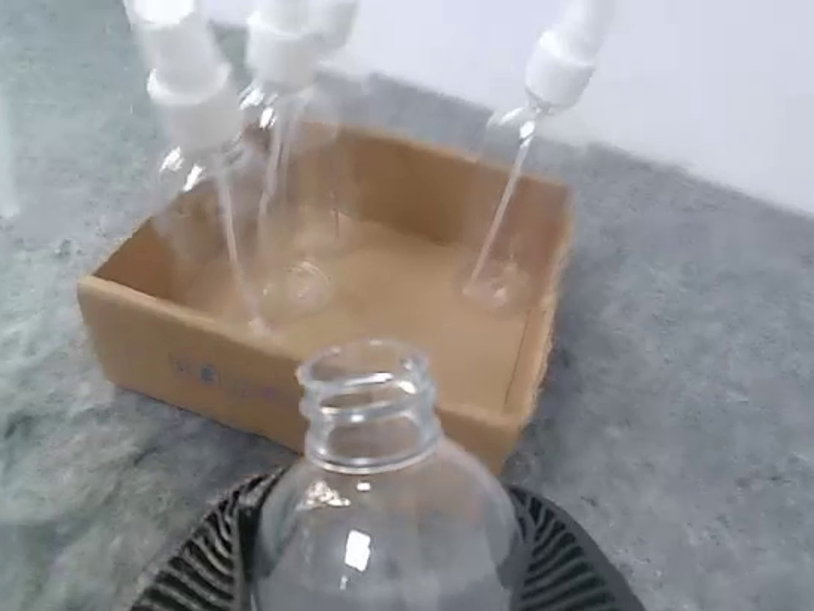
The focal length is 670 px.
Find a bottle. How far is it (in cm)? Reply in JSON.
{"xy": [388, 546], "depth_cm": 10.2}
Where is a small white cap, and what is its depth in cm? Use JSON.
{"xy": [560, 67], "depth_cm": 24.9}
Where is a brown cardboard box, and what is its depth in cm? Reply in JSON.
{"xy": [167, 345], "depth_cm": 24.4}
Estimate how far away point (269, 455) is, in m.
0.254
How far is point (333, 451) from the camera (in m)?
0.109
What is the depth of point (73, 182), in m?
0.361
